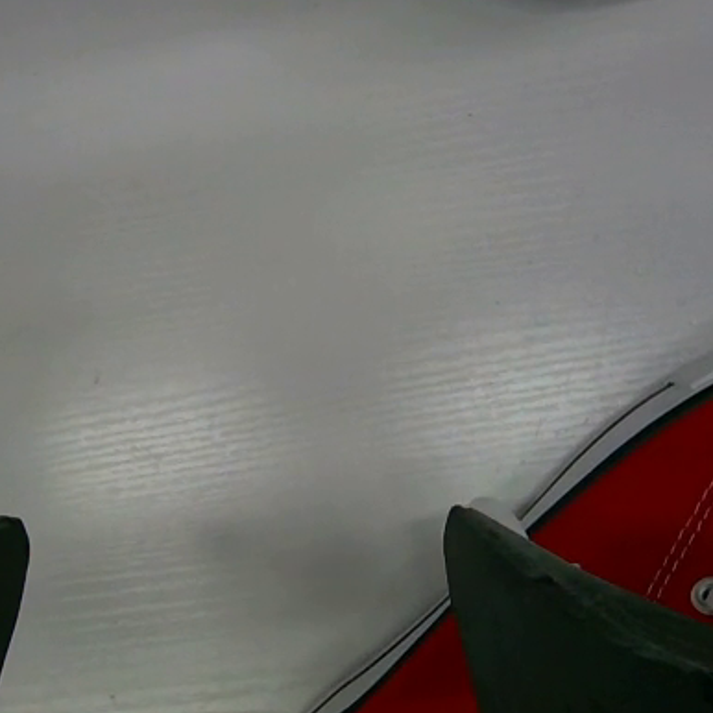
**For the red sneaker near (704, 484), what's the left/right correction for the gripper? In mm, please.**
116 mm to the right, more or less.

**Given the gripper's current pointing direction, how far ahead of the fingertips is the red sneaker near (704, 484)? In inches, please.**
Something like 1.0 in.

